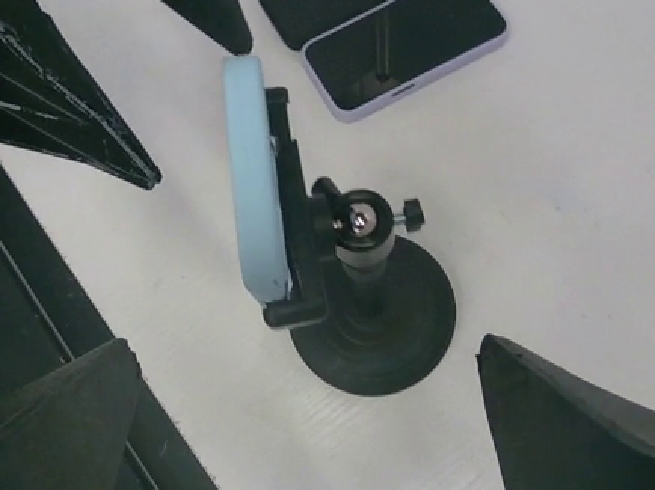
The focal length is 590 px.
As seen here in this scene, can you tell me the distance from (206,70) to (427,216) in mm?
214

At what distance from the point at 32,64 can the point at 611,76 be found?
40.1 centimetres

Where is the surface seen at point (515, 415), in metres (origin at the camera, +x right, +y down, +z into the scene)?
(0.039, 0.036, 0.122)

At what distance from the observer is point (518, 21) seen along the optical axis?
468 mm

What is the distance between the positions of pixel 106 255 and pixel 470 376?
10.80 inches

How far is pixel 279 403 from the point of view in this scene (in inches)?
15.28

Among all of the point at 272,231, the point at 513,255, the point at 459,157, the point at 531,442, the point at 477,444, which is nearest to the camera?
the point at 531,442

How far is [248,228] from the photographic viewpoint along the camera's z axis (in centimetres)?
16.9

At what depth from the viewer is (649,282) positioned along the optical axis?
1.294ft

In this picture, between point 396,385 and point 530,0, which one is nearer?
point 396,385

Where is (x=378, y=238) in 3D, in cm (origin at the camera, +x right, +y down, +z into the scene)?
(2.0, -0.2, 23.8)

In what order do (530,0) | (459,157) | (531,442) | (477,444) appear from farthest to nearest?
(530,0)
(459,157)
(477,444)
(531,442)

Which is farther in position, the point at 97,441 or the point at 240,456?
the point at 240,456

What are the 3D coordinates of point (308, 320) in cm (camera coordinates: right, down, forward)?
(-0.7, 2.8, 21.9)

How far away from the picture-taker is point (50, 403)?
0.098 metres

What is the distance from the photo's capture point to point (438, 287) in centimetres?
39.6

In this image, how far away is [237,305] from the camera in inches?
16.25

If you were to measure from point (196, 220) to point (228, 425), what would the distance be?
0.495 ft

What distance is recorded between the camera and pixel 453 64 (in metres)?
0.454

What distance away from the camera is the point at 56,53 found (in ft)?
0.666

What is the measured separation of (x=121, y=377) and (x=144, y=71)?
0.402m

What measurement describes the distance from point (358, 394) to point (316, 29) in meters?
0.282

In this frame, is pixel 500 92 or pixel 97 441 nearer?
pixel 97 441
